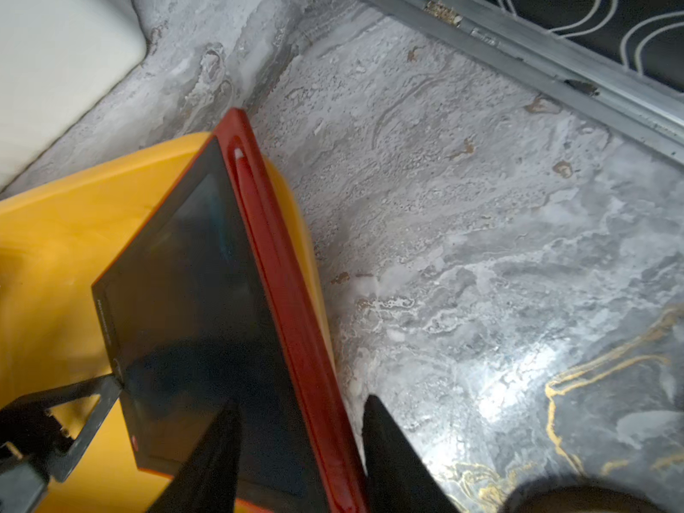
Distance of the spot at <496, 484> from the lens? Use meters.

0.168m

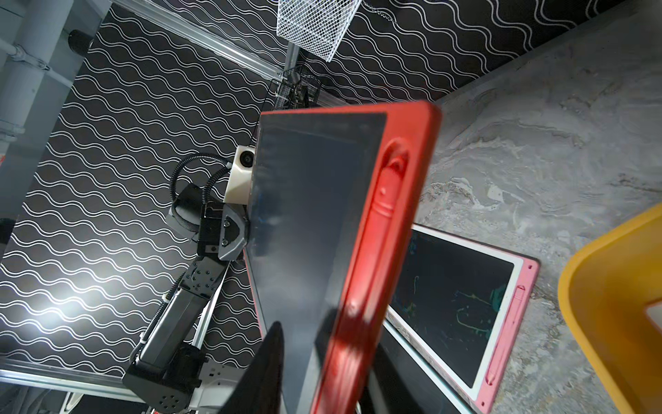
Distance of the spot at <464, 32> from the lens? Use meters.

0.436m

